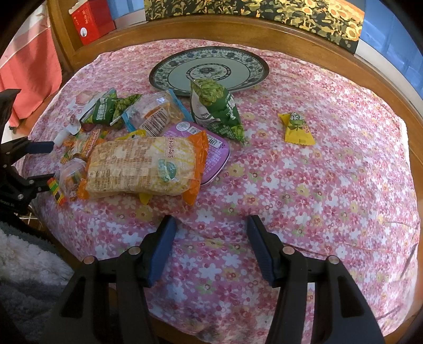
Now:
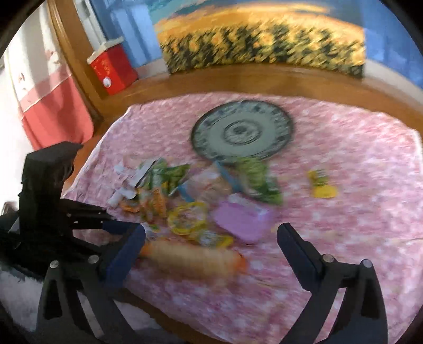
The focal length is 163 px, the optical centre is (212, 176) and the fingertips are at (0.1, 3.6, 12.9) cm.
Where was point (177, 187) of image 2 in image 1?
[121, 115]
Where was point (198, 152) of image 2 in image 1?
[155, 85]
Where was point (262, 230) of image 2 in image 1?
[214, 170]
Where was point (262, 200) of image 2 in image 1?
[219, 133]
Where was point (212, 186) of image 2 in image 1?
[159, 112]
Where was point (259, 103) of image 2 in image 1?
[234, 50]
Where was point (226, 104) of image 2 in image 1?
[197, 49]
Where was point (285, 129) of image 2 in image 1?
[258, 74]
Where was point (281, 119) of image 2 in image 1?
[256, 65]
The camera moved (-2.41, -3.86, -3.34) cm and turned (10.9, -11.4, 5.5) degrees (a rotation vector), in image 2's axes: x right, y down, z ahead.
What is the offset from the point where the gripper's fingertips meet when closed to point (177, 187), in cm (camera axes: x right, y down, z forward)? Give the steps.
Match in image 1: (121, 115)
Lens distortion: too large to triangulate
Depth by eye ≈ 19.5 cm
Right of the camera = (x − centre x) × depth ÷ focal length = (177 − 212) × 19.5 ÷ 163 = -4.2 cm
Down from the camera = (y − centre y) × depth ÷ focal length = (187 − 176) × 19.5 ÷ 163 = 1.3 cm
Offset = (right, down, depth) − fingertips = (-4.2, 1.3, 19.5) − (0.1, 3.6, 12.9) = (-4.3, -2.3, 6.6) cm
Would closing now pinch that exact spot? no
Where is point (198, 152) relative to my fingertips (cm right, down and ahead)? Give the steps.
Match in image 1: (155, 85)
Lens distortion: too large to triangulate
Depth by eye ≈ 24.4 cm
Right of the camera = (x − centre x) × depth ÷ focal length = (198 − 212) × 24.4 ÷ 163 = -2.1 cm
Down from the camera = (y − centre y) × depth ÷ focal length = (152 − 176) × 24.4 ÷ 163 = -3.6 cm
Offset = (right, down, depth) − fingertips = (-2.1, -3.6, 24.4) − (0.1, 3.6, 12.9) = (-2.2, -7.2, 11.5) cm
Would closing now pinch that exact spot? no
